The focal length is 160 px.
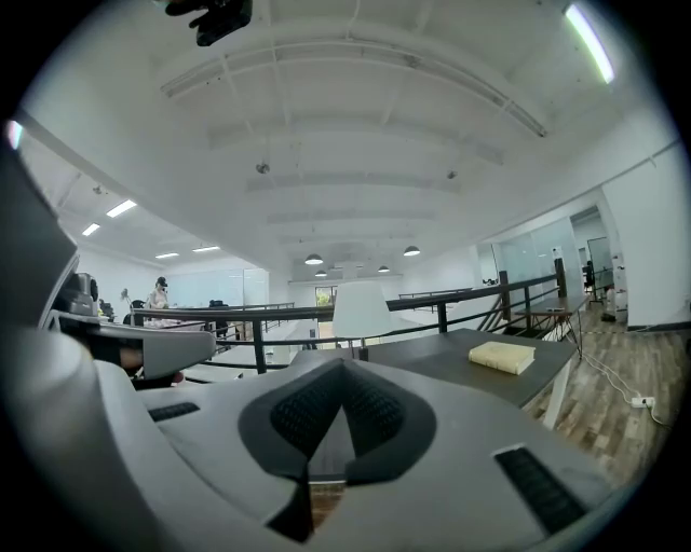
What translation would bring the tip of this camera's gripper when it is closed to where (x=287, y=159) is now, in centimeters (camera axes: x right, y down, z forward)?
(-102.6, -213.6, 236.1)

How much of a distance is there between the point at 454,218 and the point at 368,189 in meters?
2.792

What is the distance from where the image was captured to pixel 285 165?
261.5cm

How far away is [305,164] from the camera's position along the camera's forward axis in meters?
2.672

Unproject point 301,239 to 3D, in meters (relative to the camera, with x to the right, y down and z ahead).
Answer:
(-1.381, -1.115, 4.988)

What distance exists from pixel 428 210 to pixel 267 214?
4616 millimetres

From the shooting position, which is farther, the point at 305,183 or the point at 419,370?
the point at 305,183

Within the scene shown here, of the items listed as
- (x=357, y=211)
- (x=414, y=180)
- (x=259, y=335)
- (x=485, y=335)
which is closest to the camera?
(x=485, y=335)

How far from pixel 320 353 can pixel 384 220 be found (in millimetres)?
4469

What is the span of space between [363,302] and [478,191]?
194.11 inches

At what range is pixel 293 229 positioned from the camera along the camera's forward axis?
4596mm

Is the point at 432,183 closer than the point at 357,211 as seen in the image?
Yes

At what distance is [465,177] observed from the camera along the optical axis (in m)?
3.067

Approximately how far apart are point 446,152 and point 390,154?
1139mm

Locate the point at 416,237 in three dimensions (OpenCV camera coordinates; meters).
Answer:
(2.569, -1.362, 5.575)

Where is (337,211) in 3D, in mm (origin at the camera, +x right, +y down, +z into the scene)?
(-221, -1727, 4266)

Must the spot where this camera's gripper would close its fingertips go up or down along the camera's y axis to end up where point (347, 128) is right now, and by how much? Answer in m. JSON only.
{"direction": "up", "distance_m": 2.299}

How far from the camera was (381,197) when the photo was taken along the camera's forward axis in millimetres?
3861

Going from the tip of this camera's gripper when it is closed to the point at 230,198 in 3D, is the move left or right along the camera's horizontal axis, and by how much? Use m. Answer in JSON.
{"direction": "left", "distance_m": 2.344}

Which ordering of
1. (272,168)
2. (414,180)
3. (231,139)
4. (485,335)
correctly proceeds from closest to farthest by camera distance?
(485,335), (231,139), (272,168), (414,180)

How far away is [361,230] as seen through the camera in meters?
5.024

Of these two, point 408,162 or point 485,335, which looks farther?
point 408,162

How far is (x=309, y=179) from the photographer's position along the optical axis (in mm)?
3110

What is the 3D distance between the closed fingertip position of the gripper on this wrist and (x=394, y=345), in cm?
97.9

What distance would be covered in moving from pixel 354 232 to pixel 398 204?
63.56 inches

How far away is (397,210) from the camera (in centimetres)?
440.2

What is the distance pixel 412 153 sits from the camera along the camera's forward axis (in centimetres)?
253.6
